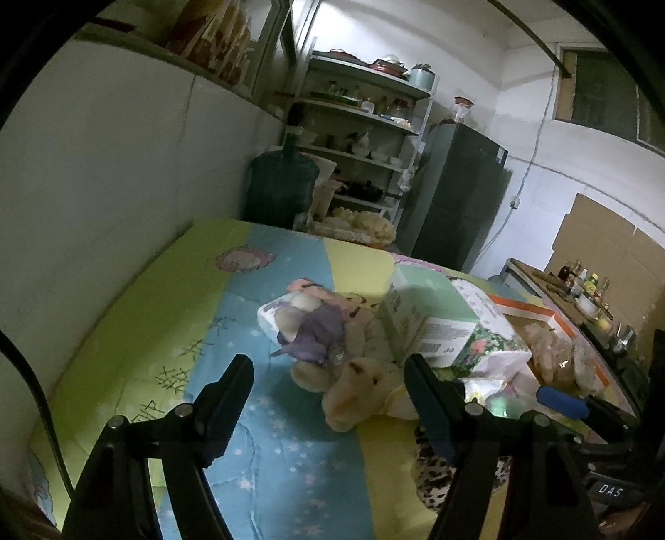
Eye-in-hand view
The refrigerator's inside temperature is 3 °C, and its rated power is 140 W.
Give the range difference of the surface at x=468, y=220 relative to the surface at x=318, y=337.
approximately 69.3 inches

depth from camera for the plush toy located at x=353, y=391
approximately 6.2 inches

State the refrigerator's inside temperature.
The refrigerator's inside temperature is 3 °C.

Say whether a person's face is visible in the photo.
No, no face is visible.

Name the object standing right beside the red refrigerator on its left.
The refrigerator is dark grey, not red; a metal shelving unit is on its left.

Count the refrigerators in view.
There is one refrigerator.

